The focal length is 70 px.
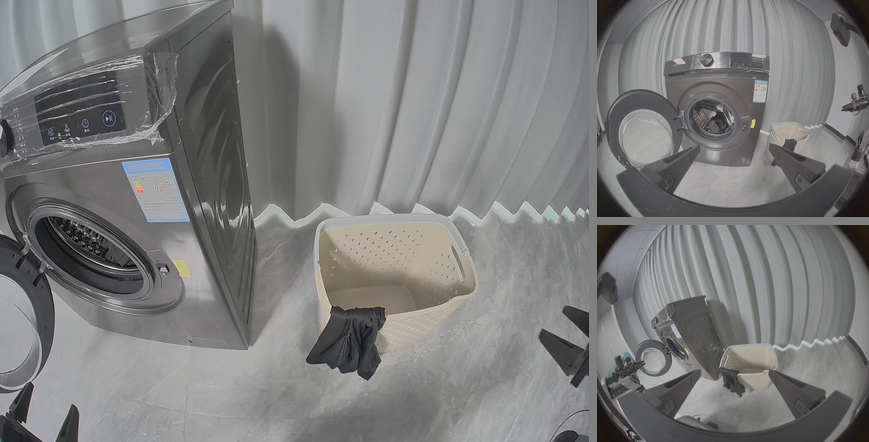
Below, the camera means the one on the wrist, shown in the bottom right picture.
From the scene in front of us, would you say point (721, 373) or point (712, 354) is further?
point (712, 354)

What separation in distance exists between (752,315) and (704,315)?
49.1 cm

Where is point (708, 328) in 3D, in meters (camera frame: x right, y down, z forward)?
(-0.241, -0.041, 0.696)

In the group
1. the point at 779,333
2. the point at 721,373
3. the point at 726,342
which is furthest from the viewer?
the point at 726,342

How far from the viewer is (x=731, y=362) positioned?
667 mm

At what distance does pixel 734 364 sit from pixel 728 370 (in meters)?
0.301

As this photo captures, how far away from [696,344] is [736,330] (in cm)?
51.6

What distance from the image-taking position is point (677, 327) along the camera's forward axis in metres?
0.404

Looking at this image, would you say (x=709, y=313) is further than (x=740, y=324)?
No

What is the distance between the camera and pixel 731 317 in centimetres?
83.8

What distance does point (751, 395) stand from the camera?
1.700 ft

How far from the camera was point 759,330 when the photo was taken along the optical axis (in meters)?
0.880

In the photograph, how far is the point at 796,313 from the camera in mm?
637

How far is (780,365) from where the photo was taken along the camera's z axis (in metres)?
0.682

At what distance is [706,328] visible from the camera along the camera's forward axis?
677 mm

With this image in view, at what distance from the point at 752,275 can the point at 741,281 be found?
12.9 cm

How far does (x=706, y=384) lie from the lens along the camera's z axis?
70.3 centimetres

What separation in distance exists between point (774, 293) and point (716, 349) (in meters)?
0.858

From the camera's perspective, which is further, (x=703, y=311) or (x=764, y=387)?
(x=703, y=311)

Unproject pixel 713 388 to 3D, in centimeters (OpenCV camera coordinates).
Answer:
(-20.5, 59.0, 64.5)

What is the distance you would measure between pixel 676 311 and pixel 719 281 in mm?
522

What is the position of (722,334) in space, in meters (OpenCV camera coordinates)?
(-0.141, 0.019, 1.002)

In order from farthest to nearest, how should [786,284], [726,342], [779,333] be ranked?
[726,342] → [779,333] → [786,284]
